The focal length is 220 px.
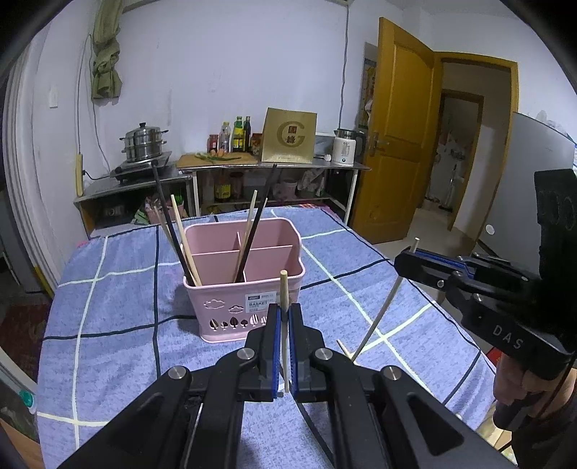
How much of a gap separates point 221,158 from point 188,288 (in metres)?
1.050

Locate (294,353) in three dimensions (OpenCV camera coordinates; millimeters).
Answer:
(3, 40, 81)

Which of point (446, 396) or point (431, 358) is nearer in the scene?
point (446, 396)

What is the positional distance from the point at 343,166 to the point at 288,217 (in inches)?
33.17

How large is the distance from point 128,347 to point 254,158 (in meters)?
1.191

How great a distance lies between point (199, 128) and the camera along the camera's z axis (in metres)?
1.267

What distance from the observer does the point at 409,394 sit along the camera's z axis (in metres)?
0.052

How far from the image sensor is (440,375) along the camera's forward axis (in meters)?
0.244

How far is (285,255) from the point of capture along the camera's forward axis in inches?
11.71

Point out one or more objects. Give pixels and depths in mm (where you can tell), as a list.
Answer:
- blue checked cloth (108, 325): 268 mm
- wooden chopstick (284, 289)
- pink divided basket (252, 299): 265 mm
- yellow door (400, 137): 1373 mm
- pale chopstick (378, 318)
- steel counter (240, 164): 1073 mm

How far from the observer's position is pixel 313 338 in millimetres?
90

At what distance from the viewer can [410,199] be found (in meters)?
1.798

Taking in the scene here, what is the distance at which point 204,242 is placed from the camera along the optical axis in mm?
301

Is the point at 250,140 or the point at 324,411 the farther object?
the point at 250,140

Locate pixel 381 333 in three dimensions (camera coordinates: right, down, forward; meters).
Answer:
(0.156, 0.132, 0.321)

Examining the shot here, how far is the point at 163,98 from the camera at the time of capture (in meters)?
1.045

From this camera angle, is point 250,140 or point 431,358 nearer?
point 431,358

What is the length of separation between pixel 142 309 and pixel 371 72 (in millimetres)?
2135
